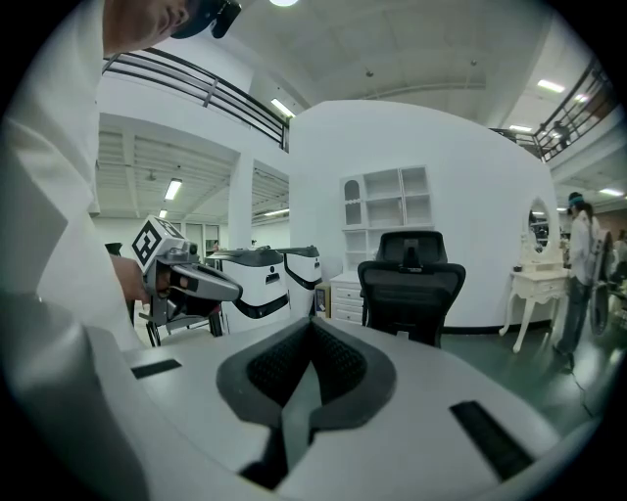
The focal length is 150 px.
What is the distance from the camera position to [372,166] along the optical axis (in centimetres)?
161.7

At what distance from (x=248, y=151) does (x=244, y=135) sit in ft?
0.786

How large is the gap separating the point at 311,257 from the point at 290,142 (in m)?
2.277

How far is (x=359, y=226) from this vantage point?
160.7cm

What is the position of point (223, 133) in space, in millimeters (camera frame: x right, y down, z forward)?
(-1107, -1406, 1379)

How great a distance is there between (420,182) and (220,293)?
6.338 ft

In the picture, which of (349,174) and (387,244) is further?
(349,174)

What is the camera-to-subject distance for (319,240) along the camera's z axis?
83.20 inches

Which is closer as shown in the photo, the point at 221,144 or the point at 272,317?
the point at 272,317

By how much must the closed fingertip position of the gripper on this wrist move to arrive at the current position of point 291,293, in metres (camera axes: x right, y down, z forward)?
(-0.249, 0.469, 1.527)

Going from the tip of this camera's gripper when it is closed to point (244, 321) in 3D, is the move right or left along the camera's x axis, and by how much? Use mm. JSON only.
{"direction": "left", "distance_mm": 494}

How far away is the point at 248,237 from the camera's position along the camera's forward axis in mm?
1800

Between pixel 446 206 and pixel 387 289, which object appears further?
pixel 446 206

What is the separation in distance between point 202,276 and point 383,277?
703mm

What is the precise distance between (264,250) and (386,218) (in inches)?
52.76

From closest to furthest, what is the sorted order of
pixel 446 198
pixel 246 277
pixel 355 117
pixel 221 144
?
pixel 246 277 → pixel 446 198 → pixel 221 144 → pixel 355 117

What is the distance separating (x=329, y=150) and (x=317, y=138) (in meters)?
0.380

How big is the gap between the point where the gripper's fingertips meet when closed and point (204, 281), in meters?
0.176

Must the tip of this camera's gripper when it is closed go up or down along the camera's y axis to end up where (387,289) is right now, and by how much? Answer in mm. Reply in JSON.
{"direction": "down", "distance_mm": 152}

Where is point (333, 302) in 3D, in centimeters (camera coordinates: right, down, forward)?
(19.6, 55.1, 140.5)

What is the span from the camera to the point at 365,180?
1.639m

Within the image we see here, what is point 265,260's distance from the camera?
1122 millimetres

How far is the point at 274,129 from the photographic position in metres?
2.351

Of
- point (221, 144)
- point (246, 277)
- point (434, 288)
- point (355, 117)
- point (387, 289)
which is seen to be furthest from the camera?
point (355, 117)

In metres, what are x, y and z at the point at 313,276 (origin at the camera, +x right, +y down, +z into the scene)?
(-0.010, 0.346, 1.734)

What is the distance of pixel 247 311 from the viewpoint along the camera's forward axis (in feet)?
3.117

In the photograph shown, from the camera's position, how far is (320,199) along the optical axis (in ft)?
6.855
